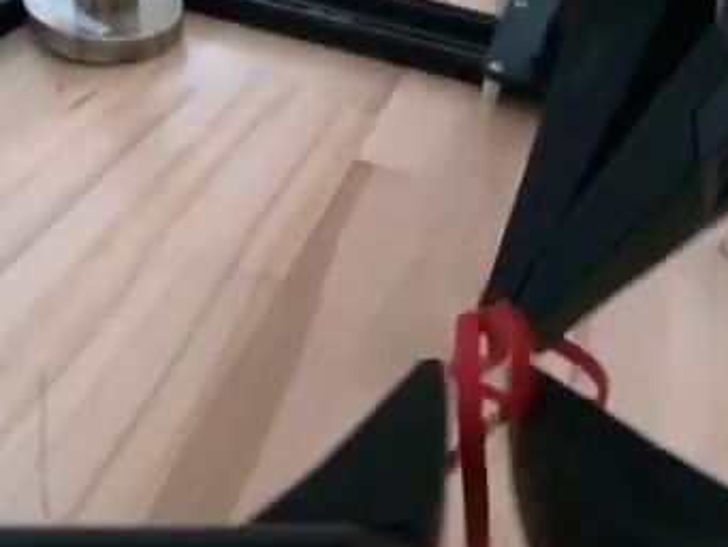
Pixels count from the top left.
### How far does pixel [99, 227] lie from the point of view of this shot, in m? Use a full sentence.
The camera is separated from pixel [99, 227] by 0.346 metres.

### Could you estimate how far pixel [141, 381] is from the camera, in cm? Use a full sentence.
Pixel [141, 381] is at a depth of 28.5 centimetres.

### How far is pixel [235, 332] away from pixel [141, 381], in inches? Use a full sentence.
From pixel [235, 332] to pixel [141, 381] it is 1.7 inches.

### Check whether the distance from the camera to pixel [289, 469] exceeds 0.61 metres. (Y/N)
N

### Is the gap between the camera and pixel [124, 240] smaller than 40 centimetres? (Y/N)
Y

